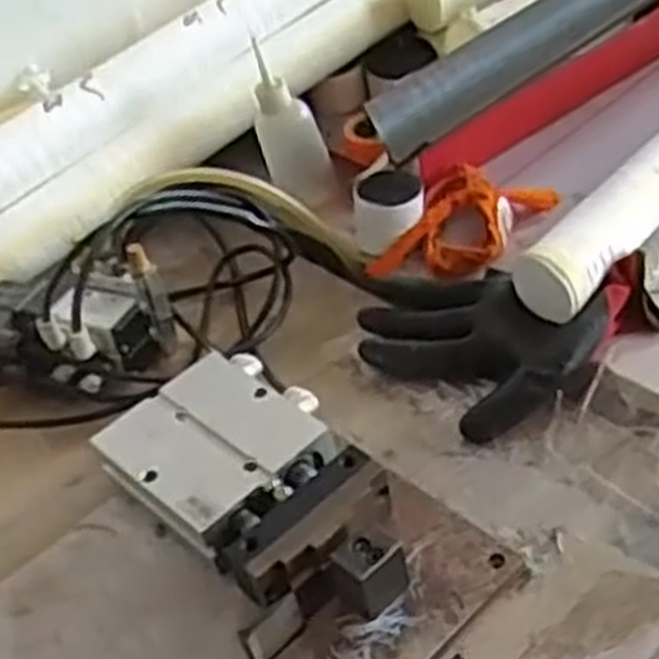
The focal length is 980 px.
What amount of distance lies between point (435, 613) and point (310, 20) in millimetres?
540

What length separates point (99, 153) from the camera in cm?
77.2

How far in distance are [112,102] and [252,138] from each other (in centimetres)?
10.6

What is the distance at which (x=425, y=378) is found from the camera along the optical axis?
26.29 inches

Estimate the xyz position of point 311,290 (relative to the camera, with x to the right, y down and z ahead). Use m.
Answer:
(-0.013, -0.030, 0.772)

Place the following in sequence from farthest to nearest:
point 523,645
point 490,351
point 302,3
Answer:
point 302,3
point 490,351
point 523,645

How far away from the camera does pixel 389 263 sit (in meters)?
0.735

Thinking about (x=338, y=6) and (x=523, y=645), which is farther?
(x=338, y=6)

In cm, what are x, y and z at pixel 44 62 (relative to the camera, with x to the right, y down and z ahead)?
(-22.5, -21.1, 83.4)

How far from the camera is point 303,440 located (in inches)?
22.60

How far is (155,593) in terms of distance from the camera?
559mm

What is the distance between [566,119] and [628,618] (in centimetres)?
50.9

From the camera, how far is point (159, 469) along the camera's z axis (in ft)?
1.887

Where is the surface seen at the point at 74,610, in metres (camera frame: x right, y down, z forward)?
(-0.143, 0.159, 0.559)

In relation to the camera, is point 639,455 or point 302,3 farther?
point 302,3

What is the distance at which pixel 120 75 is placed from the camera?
2.586 feet

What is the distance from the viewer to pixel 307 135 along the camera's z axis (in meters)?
0.771

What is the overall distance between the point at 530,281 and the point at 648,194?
0.112m

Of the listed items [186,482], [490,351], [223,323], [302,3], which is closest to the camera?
[186,482]

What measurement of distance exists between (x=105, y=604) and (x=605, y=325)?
34.6 cm

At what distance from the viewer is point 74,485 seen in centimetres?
65.5

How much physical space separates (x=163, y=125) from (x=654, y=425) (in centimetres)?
44.3

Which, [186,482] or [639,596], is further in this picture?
[186,482]
